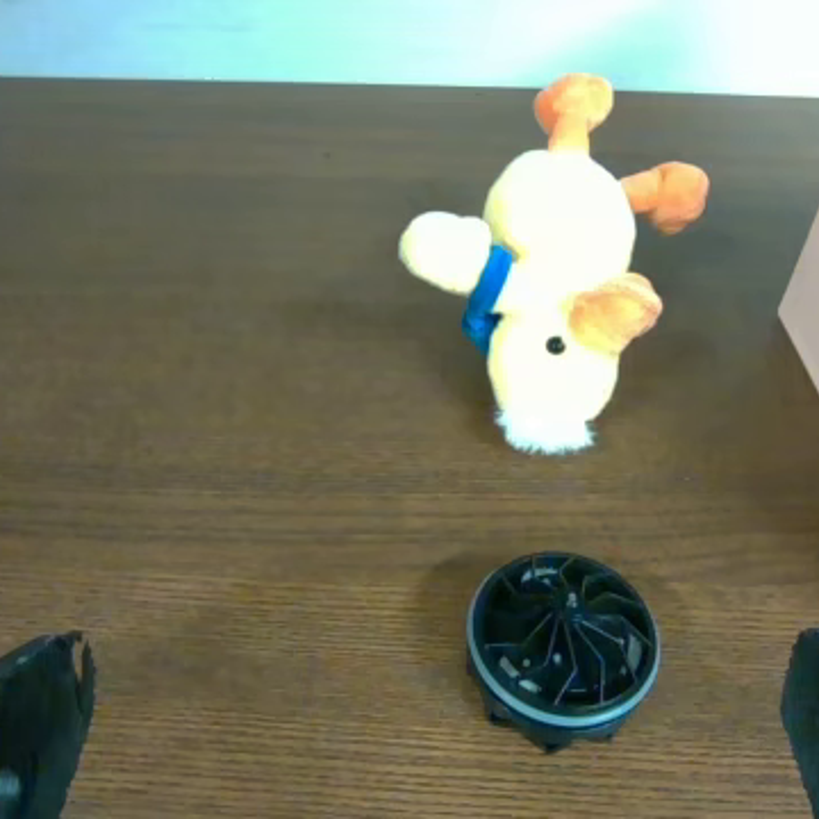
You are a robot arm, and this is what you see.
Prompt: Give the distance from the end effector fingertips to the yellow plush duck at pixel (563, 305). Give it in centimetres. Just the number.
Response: 18.7

